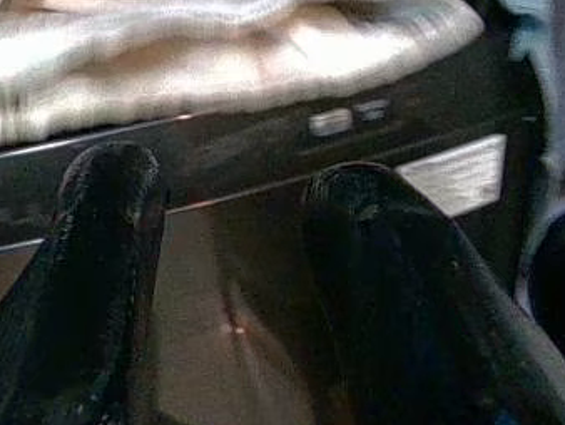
The estimated depth of the cream cloth at column 152, row 40 from the camera is 0.30 m.
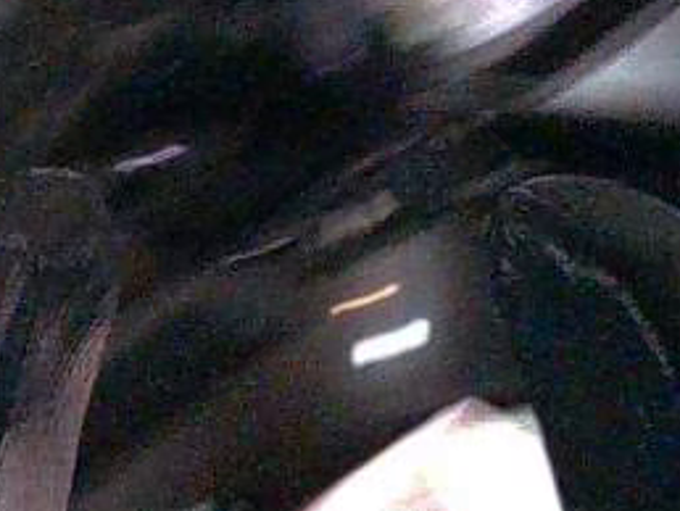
The estimated depth of the spot at column 586, row 435 from the camera is 0.09 m.
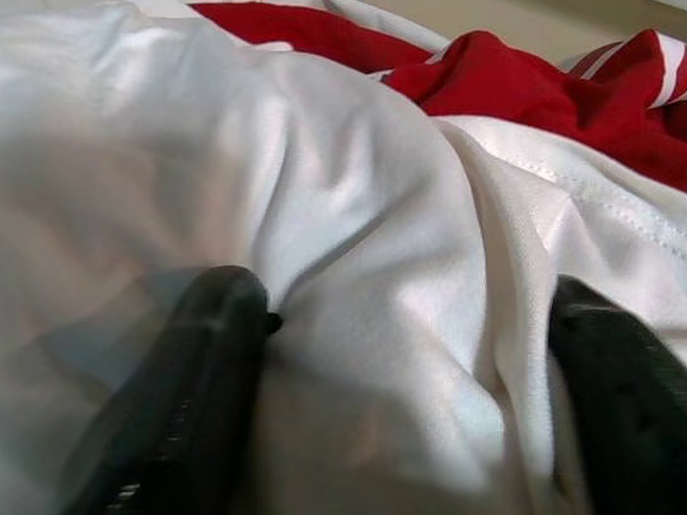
The estimated depth of the spot at column 45, row 321 from the camera is 0.09 m.
